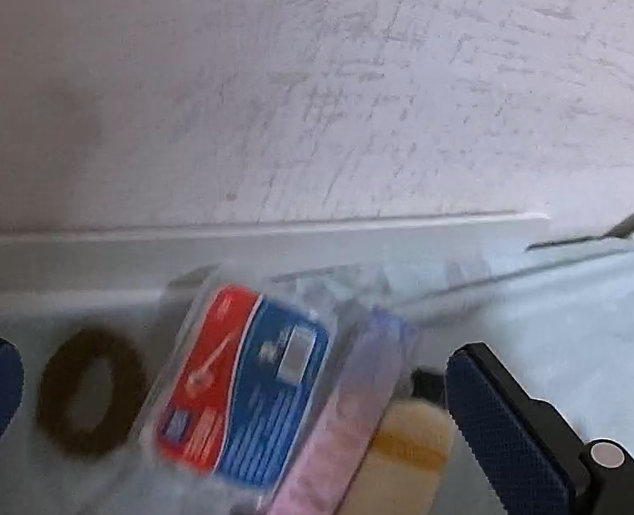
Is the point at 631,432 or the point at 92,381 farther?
the point at 631,432

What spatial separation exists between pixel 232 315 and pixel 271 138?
6.8 centimetres

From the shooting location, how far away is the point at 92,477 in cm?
15.1

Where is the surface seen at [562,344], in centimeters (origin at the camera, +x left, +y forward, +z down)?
(-12.5, 23.5, 4.4)

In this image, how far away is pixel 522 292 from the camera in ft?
0.791

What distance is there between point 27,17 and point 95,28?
0.015m

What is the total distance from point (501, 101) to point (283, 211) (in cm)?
7.9

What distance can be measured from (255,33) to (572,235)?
0.212 metres

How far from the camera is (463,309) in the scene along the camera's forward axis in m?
0.226

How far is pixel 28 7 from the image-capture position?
80mm

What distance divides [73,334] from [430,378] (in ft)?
0.445

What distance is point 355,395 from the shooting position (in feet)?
0.598

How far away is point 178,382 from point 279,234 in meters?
0.061

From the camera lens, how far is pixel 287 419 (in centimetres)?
16.9

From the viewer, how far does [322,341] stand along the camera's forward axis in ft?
0.612

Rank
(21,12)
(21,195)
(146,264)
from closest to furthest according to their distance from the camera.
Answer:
(21,12) → (21,195) → (146,264)

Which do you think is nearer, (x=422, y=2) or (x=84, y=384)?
(x=422, y=2)

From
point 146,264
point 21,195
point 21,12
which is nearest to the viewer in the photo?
point 21,12

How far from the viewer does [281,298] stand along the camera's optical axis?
0.189 meters

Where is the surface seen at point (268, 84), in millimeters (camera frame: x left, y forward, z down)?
(11, 117, -41)

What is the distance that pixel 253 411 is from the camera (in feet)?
0.540

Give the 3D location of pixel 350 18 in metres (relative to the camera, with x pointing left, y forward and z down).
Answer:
(-0.009, 0.102, -0.051)

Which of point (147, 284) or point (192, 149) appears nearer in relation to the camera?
point (192, 149)
